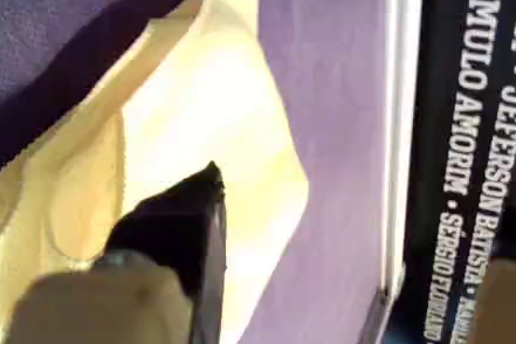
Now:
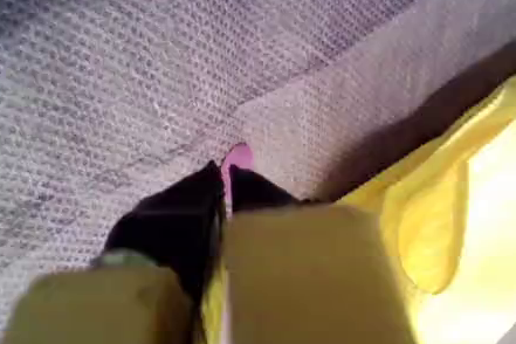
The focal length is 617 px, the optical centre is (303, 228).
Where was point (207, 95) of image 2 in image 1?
out of view
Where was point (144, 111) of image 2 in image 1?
out of view
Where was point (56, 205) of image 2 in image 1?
out of view
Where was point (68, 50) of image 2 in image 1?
out of view
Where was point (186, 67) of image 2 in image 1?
out of view
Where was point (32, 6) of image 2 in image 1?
out of view
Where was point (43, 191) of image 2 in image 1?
out of view
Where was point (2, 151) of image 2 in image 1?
out of view
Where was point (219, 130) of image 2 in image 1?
out of view
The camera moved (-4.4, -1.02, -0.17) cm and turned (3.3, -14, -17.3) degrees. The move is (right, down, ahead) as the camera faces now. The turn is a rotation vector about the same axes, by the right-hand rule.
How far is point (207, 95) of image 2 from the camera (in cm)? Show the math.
Same point in image 1: out of view, so can't triangulate
Estimated depth: about 10.9 cm
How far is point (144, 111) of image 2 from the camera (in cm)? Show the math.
Same point in image 1: out of view, so can't triangulate
Estimated depth: about 10.0 cm
